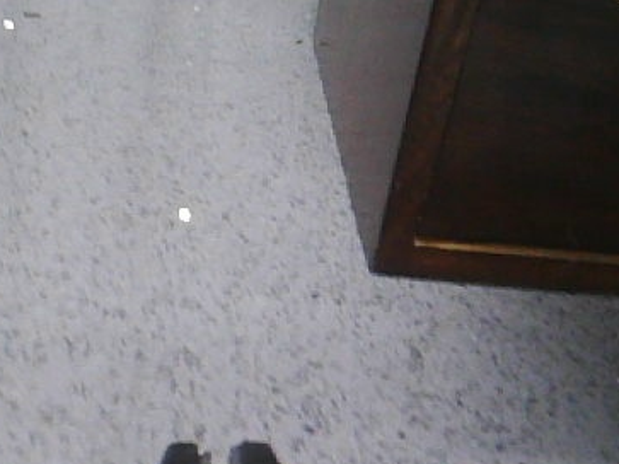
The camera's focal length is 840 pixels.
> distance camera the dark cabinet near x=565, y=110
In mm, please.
246 millimetres
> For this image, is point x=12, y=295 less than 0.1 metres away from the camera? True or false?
False
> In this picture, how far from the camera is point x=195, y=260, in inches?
10.5 inches
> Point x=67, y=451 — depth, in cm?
18.4 centimetres
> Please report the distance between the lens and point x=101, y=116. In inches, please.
14.0 inches
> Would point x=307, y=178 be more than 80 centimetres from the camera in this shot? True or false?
False
